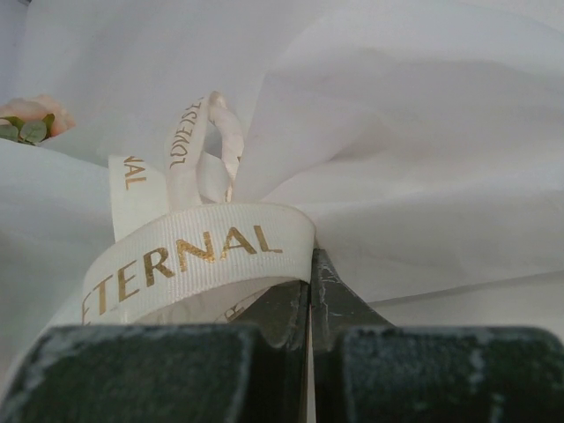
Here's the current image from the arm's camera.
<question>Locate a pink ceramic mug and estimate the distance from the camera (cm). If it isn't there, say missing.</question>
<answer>missing</answer>
<question>What is the depth value of the ribbon at (196, 251)? In cm, please. If it isn't there, say missing.</question>
<answer>10.1</answer>
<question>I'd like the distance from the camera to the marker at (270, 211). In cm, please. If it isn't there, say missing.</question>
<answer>missing</answer>
